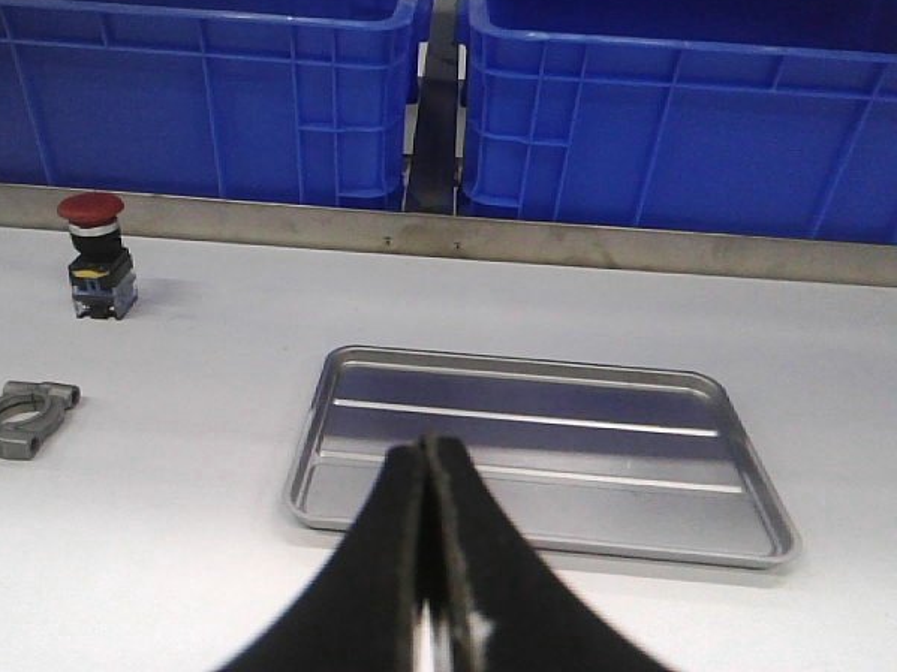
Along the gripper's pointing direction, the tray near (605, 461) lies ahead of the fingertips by 224 mm.
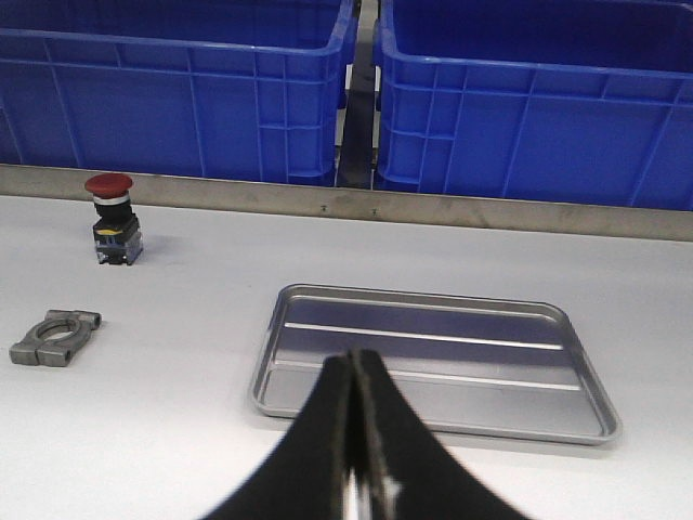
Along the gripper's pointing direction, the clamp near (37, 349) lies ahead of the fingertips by 214 mm.
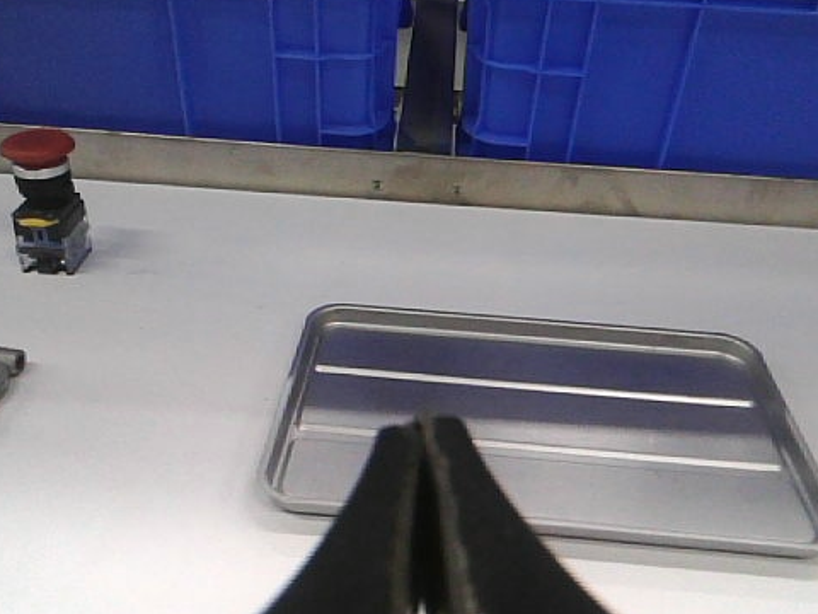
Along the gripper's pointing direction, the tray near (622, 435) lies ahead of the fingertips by 225 mm.
